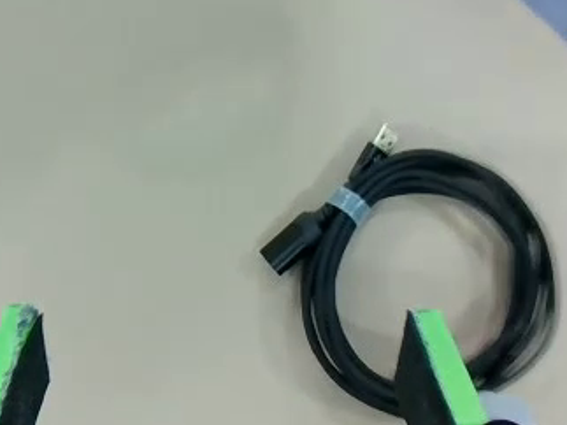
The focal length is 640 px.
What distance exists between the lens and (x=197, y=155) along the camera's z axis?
1.042 ft

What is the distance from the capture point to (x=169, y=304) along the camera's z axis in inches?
12.12

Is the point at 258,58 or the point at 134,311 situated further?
the point at 258,58

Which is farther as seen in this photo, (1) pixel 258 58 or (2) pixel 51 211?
(1) pixel 258 58

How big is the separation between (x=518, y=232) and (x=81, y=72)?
243mm

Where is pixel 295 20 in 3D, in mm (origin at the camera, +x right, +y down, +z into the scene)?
(8, -103, 332)

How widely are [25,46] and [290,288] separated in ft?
0.625

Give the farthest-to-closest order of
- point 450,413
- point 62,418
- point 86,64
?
point 86,64 > point 62,418 > point 450,413

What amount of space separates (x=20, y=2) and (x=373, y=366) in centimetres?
27.2

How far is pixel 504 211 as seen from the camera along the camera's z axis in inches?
12.47

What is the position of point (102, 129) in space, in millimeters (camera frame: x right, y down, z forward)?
(-92, -42, 313)

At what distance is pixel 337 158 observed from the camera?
1.070 feet

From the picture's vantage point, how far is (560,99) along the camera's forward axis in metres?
0.346

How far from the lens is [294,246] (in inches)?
11.94

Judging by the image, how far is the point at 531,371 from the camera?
327 millimetres

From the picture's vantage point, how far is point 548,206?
33.8cm

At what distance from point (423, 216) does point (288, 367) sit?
10.4cm

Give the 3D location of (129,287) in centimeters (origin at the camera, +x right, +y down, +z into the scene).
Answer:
(-7.6, 3.8, 30.6)

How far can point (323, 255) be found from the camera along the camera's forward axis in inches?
11.67

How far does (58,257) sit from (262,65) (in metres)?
0.145

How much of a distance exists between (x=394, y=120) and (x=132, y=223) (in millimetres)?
147

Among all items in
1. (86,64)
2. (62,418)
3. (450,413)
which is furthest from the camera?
(86,64)

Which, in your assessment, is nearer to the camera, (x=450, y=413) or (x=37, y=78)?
(x=450, y=413)
